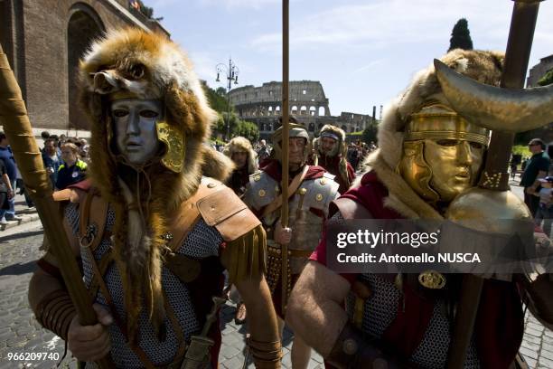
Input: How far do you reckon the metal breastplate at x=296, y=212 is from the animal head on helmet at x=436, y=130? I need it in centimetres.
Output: About 115.2 centimetres
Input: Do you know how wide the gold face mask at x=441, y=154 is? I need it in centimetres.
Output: About 20.6 centimetres
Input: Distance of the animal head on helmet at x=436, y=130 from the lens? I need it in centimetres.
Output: About 95.5 centimetres
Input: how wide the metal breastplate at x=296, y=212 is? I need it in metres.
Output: About 0.461 metres
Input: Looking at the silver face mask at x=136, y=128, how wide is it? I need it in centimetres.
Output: About 14.5 centimetres
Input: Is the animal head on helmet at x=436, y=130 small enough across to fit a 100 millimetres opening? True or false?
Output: False
